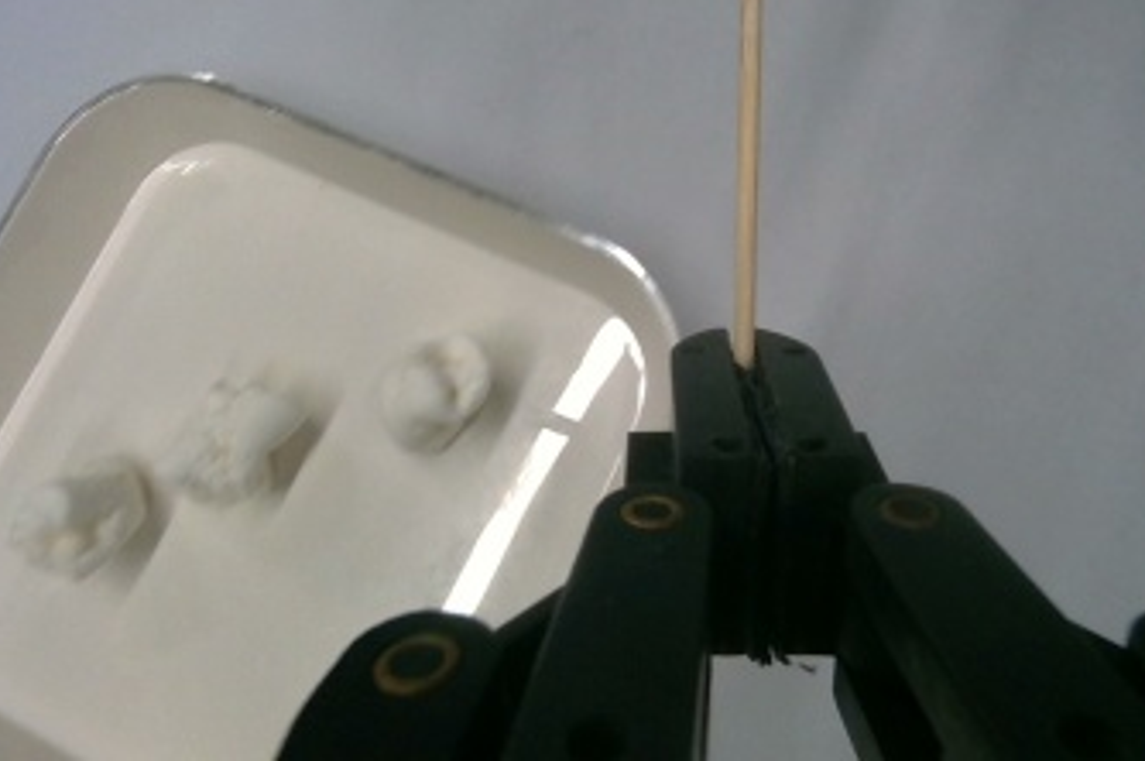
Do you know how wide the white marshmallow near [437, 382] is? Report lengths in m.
0.017m
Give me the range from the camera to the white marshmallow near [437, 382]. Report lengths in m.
0.143m
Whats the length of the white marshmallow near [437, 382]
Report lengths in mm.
24mm
